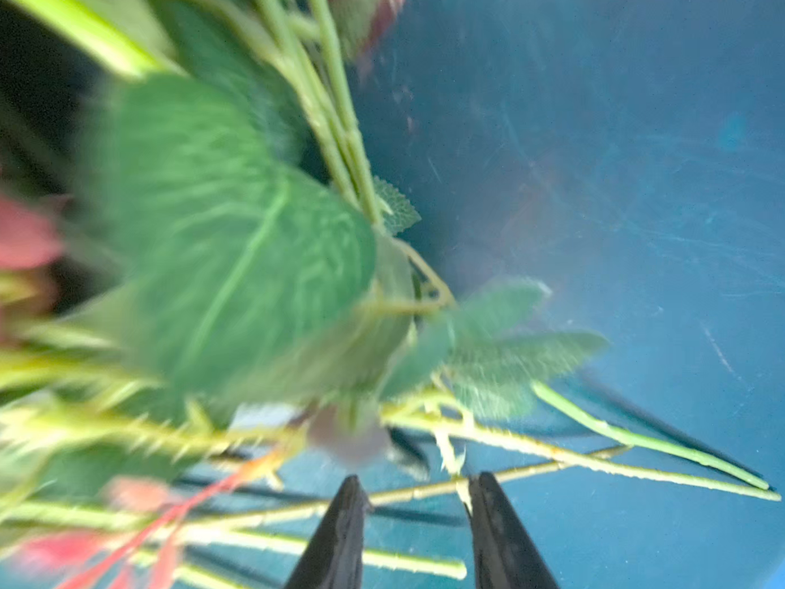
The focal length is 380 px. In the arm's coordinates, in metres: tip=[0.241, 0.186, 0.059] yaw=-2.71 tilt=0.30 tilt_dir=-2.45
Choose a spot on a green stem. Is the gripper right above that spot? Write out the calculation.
Green stem: pixel (631, 439)
Where the gripper would land: (369, 377)
Error right in the image ≈ 0.143 m
Error up in the image ≈ -0.063 m
Image right, in the arm's axes = (cos(yaw), sin(yaw)) = (cos(-2.71), sin(-2.71)) = (-0.908, -0.418)
Image up, in the arm's axes = (-sin(yaw), cos(yaw)) = (0.418, -0.908)
Move = error right × image right + error up × image up = 0.143 × (-0.908, -0.418) + (-0.063) × (0.418, -0.908) = (-0.156, -0.003) m
Target = tip + move = (0.241, 0.186) + (-0.156, -0.003) = (0.085, 0.183) m
Length of the move = √((-0.156)² + (-0.003)²) = 0.156 m
Lined up (within 0.02 m)? 0.156 ≥ 0.02, so no
